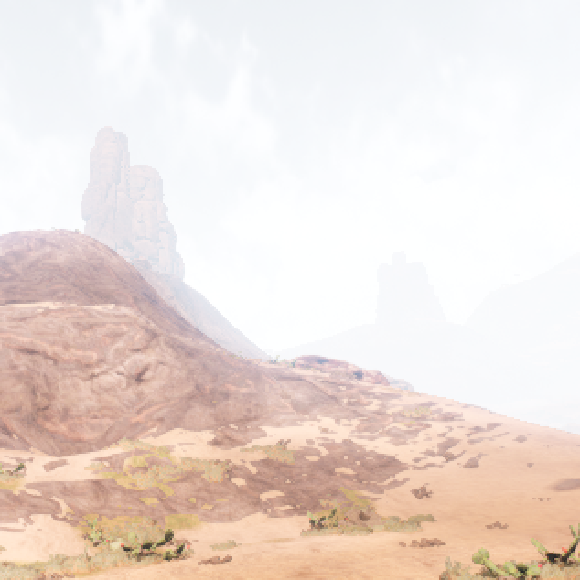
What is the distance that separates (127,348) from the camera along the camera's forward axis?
1058 inches

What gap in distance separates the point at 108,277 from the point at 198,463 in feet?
91.1

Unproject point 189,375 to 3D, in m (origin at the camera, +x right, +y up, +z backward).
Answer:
(-4.81, -4.08, -26.61)

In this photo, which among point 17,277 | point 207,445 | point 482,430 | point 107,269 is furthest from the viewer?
point 107,269

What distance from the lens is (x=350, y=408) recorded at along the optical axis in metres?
26.0

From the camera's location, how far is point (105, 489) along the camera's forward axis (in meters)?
15.7

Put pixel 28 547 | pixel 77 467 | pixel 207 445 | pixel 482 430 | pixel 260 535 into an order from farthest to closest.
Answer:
pixel 482 430, pixel 207 445, pixel 77 467, pixel 260 535, pixel 28 547

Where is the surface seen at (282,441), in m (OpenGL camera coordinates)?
(-0.40, -5.51, -20.92)

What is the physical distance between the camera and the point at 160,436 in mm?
22076

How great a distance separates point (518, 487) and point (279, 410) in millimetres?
9795

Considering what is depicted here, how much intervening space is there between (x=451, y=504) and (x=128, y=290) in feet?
101

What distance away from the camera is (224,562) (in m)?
10.8

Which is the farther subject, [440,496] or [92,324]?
[92,324]

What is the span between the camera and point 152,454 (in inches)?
729

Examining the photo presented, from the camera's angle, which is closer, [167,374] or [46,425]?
[46,425]

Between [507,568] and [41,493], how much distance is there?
11.8m

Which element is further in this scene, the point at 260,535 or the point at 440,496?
the point at 440,496

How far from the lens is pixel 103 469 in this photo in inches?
665

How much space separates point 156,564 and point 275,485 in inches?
286

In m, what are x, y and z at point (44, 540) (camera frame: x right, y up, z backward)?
(-5.72, -5.85, -12.73)

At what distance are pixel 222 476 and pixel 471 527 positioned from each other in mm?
7110

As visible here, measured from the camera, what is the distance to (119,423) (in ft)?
77.0

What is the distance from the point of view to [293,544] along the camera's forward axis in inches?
507
